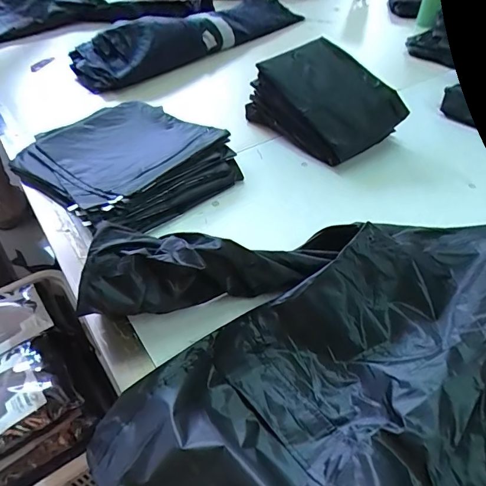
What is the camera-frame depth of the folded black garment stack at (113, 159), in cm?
79.9
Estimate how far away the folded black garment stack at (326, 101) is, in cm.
87.2
